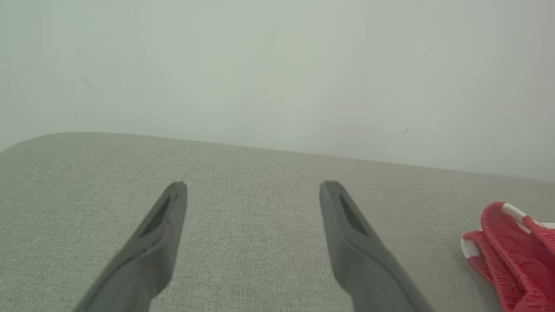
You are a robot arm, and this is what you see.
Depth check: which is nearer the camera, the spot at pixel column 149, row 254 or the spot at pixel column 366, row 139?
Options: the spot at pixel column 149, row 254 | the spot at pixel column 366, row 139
the spot at pixel column 149, row 254

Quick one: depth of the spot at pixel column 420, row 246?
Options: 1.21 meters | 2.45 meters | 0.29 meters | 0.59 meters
0.29 meters

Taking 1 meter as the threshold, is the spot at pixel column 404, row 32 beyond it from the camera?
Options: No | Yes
No

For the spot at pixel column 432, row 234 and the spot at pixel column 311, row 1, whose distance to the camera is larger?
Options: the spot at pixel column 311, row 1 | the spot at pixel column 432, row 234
the spot at pixel column 311, row 1

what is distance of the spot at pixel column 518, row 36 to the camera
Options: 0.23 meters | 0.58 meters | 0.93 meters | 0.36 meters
0.58 meters

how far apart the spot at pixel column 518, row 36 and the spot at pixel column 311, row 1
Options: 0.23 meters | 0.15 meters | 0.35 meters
0.35 meters

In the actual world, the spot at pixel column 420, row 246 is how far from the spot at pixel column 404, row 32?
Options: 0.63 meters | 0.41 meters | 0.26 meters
0.41 meters

